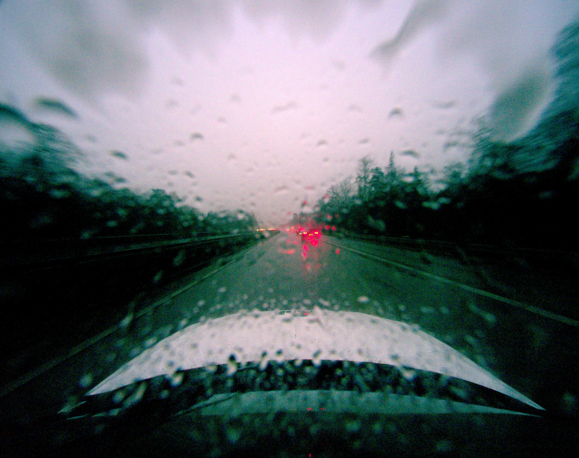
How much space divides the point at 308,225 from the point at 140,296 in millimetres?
19262

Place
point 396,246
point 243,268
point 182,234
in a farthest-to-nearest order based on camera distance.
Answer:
point 396,246, point 182,234, point 243,268

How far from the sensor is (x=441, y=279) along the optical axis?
630 centimetres

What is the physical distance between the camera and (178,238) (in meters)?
9.76

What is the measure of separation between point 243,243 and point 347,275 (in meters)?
13.9

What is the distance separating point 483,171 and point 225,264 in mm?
23157

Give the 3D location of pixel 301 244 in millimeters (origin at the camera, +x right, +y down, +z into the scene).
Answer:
(882, 1852, 23547)

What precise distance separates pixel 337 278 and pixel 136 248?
6527 mm

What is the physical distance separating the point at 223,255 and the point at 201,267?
11.5ft

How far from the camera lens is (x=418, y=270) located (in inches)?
304

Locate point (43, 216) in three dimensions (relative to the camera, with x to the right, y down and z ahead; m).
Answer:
(-32.11, -1.40, 27.86)

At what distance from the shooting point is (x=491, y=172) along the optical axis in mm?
18852

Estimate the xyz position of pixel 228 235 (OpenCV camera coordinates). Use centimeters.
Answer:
(-537, 62, 1778)

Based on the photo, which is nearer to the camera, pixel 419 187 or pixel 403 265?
pixel 403 265

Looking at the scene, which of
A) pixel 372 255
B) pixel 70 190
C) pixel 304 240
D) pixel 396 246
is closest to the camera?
pixel 372 255

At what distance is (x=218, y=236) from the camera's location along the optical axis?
1504 centimetres

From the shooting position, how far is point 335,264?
8947 millimetres

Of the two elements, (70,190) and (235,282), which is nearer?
(235,282)

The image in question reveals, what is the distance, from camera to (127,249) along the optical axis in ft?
23.4

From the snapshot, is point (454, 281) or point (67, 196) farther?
point (67, 196)

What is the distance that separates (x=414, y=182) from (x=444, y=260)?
48143 millimetres

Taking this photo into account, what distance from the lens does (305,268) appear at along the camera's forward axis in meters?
8.40

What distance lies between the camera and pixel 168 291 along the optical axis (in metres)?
5.51
